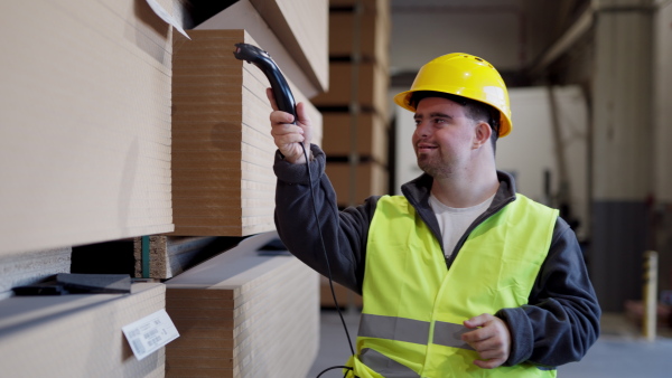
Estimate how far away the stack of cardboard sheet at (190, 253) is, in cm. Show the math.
Opposite edges: (133, 242), (240, 241)
Real span ≈ 28.3 cm
Span in pixels = √((240 − 133)² + (242 − 241)²) = 107 px
Focal length ≈ 560 px
Distance = focal length × real span ÷ span in pixels = 560 × 28.3 ÷ 107 = 148.1 cm
